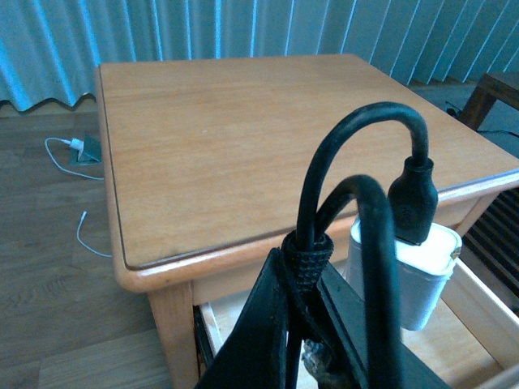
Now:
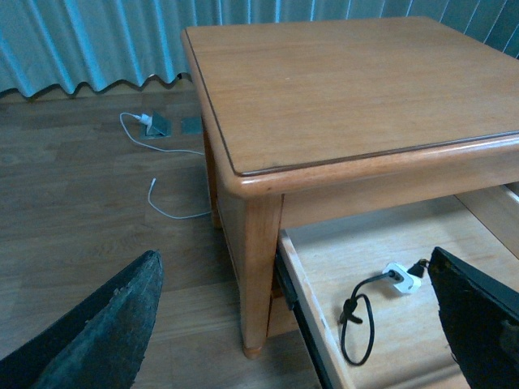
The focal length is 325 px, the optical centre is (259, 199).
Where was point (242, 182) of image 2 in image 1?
[134, 277]
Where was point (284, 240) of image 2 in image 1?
[204, 311]
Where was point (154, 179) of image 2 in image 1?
[85, 212]
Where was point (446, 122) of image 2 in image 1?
hidden
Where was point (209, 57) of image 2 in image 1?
[121, 103]
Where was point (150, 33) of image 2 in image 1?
[81, 51]
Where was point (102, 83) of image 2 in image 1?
[27, 102]
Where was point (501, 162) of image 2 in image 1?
hidden
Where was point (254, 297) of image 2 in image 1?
[177, 368]
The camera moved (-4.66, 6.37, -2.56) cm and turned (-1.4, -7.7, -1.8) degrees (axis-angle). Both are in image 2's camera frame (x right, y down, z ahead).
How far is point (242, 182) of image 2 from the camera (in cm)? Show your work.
In image 1: (134, 277)
Lens distortion: small
Corrected for the turn = (134, 277) rotated by (1.4, 7.7, 1.8) degrees = (180, 263)
Parallax in y = 263 - 182 = 81 px
Pixels from centre = 263 - 199 = 64 px
Depth = (focal length * move down - pixels from centre * move ahead) / parallax = (325 * 6.37 - 64 * (-2.56)) / 81 = (2070.25 - (-163.84)) / 81 = 2234.09 / 81 = 27.6 cm
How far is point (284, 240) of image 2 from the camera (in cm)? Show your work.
In image 1: (204, 311)
Lens distortion: small
Corrected for the turn = (204, 311) rotated by (1.4, 7.7, 1.8) degrees = (245, 300)
Parallax in y = 300 - 240 = 60 px
Pixels from centre = 300 - 199 = 101 px
Depth = (focal length * move down - pixels from centre * move ahead) / parallax = (325 * 6.37 - 101 * (-2.56)) / 60 = (2070.25 - (-258.56)) / 60 = 2328.81 / 60 = 38.8 cm
